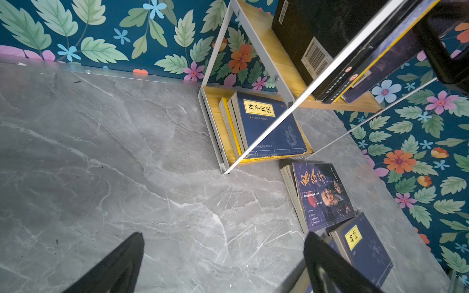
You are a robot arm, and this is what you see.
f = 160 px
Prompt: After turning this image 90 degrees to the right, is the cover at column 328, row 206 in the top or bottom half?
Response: bottom

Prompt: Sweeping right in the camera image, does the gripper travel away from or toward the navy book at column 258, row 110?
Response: toward

